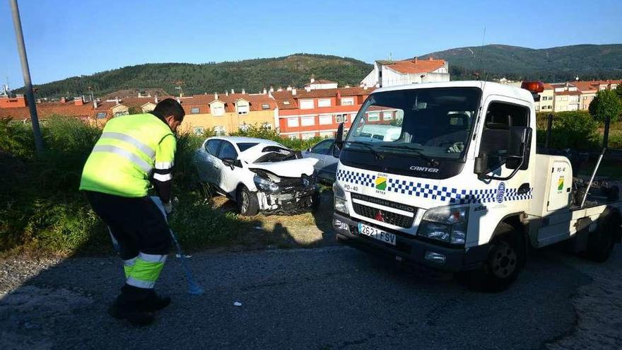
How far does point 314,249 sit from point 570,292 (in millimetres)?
3413

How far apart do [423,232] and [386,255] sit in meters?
0.55

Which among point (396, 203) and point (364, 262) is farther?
point (364, 262)

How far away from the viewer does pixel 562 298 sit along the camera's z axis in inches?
185

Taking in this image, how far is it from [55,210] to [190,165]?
3634 millimetres

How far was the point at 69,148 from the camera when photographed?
7484mm

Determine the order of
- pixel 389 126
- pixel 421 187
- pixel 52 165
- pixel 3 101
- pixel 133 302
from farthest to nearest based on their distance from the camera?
pixel 3 101, pixel 52 165, pixel 389 126, pixel 421 187, pixel 133 302

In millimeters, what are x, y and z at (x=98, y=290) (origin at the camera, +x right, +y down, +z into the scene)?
(-2261, 1226, 4246)

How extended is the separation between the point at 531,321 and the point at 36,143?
27.5 ft

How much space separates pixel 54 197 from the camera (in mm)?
5949

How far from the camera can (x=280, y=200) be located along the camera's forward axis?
809 cm

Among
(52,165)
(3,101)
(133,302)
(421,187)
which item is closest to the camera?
(133,302)

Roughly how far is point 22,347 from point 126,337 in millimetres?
753

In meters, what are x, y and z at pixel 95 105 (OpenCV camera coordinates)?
(-28.66, -9.29, 52.94)

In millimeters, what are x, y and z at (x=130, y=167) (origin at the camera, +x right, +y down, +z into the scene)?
(-1517, -59, 3352)

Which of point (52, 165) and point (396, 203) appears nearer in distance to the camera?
point (396, 203)

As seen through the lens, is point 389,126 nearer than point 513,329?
No

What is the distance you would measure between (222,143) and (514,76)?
6.36 meters

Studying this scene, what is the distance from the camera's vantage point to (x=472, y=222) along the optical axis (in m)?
4.07

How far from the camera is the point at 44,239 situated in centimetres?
541

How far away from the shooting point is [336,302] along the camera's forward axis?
4.30 m

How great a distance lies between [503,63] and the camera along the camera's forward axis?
8.30 meters

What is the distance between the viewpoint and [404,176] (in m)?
4.33
